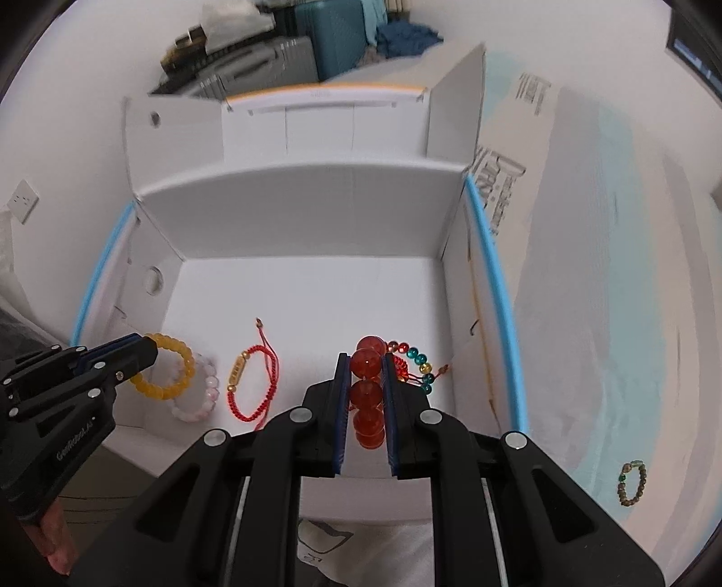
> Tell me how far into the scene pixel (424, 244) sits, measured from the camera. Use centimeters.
28.0 centimetres.
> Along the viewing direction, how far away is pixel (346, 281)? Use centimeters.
28.5 centimetres.
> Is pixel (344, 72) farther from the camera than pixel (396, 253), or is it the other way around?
Pixel (344, 72).
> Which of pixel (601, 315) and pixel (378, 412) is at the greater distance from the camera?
Pixel (601, 315).
